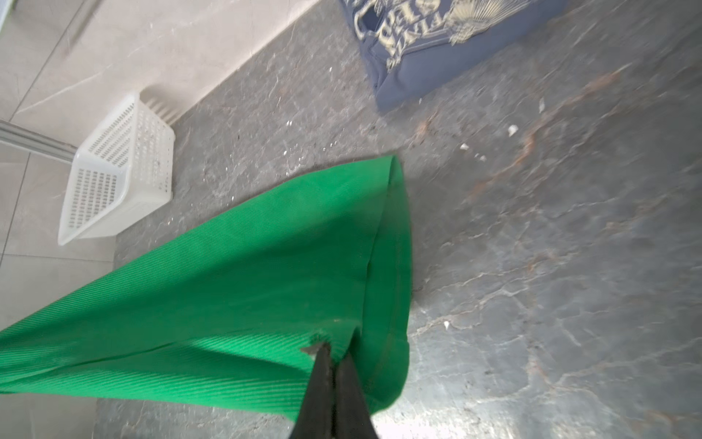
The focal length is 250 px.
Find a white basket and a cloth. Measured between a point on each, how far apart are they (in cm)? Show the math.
White basket: pixel (135, 138), depth ≈ 50.0 cm
Cloth: pixel (422, 40), depth ≈ 29.4 cm
Gap in the image plane ≈ 51.5 cm
Depth gap = 50.0 − 29.4 = 20.6 cm
Distance = √(gap in the image plane² + depth gap²) = √(51.5² + 20.6²) = 55.5 cm
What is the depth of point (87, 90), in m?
0.570
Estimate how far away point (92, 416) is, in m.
0.550
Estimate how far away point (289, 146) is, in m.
0.420
